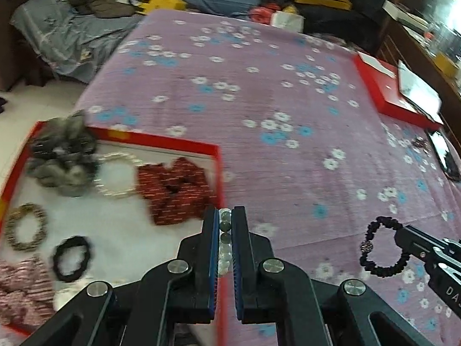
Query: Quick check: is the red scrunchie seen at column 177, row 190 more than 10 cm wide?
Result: No
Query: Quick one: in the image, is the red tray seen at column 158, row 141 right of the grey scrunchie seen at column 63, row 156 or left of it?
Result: right
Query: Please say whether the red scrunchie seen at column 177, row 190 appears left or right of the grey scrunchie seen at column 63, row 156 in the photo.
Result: right
